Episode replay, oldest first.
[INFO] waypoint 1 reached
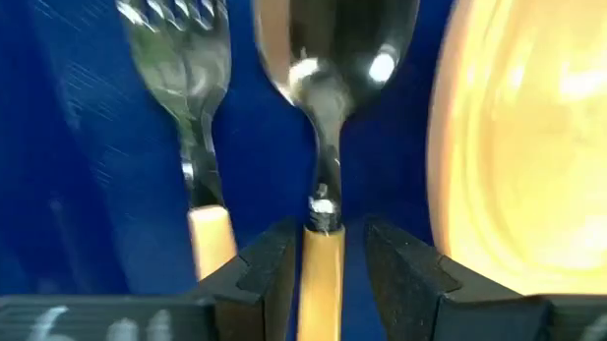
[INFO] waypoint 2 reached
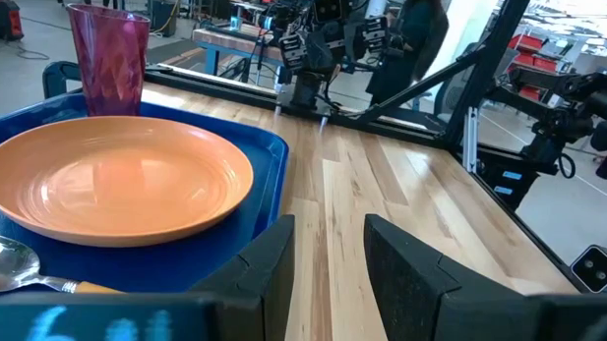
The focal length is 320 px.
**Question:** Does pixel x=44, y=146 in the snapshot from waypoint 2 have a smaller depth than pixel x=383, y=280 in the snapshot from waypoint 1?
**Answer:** No.

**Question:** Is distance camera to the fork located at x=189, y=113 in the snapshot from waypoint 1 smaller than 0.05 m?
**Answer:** No.

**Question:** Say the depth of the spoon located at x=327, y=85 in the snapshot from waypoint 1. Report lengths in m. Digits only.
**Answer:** 0.093

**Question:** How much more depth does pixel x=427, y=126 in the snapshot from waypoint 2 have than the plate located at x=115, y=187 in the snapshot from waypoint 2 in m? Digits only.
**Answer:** 0.516

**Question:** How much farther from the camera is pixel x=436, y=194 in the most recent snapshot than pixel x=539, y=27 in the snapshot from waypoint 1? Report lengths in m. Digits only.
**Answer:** 0.438

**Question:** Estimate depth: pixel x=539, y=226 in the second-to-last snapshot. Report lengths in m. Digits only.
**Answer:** 0.127

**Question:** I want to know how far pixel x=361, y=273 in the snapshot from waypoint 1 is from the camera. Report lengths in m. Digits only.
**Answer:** 0.127

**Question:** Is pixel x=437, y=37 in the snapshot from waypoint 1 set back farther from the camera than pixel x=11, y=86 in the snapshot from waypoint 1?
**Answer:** Yes.

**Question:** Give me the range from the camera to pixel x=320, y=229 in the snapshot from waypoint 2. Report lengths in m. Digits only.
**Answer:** 0.375

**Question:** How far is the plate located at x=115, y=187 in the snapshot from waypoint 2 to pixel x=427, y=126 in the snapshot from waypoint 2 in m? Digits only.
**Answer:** 0.756

